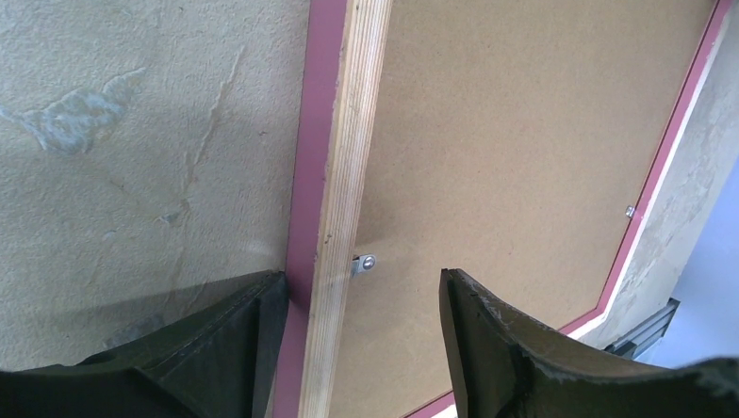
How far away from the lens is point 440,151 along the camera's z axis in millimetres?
170

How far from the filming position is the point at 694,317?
2.160 feet

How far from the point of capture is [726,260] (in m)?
0.613

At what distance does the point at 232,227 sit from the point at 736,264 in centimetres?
78.1

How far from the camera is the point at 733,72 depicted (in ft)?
1.335

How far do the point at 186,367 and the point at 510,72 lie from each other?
0.169m

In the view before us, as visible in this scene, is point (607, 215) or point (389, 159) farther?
point (607, 215)

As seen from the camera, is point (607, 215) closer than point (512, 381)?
No

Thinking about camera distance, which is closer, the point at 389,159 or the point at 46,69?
the point at 46,69

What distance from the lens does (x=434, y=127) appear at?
162 mm

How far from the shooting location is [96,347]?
0.401 ft

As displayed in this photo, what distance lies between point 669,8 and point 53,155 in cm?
33.3

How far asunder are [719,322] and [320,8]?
0.814m

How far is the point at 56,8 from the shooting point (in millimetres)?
90

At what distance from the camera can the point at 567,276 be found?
0.311m

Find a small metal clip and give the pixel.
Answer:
[364, 263]

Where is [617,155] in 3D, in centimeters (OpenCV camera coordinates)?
(18.1, -3.9, 28.6)

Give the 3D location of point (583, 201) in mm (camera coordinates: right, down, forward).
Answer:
(151, -5, 278)
